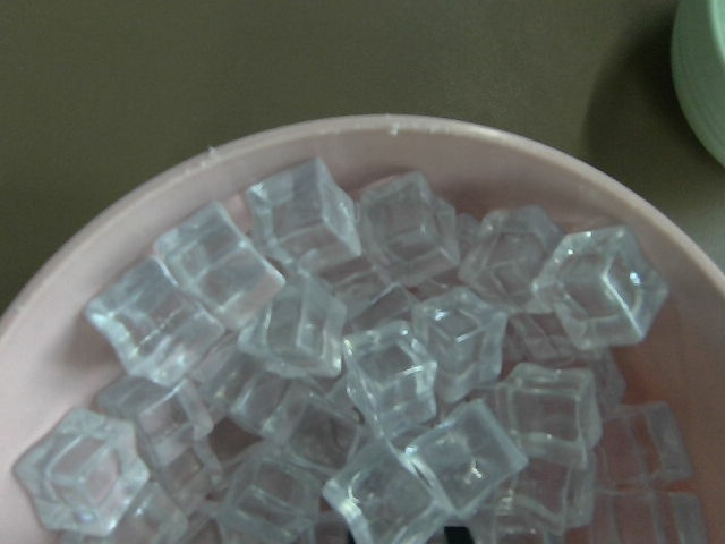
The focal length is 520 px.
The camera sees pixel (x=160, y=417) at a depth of 5.9in.
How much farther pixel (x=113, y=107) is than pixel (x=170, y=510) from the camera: 2.5in.
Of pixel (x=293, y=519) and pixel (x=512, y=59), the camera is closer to pixel (x=293, y=519).
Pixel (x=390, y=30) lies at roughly 9.1in from the camera.
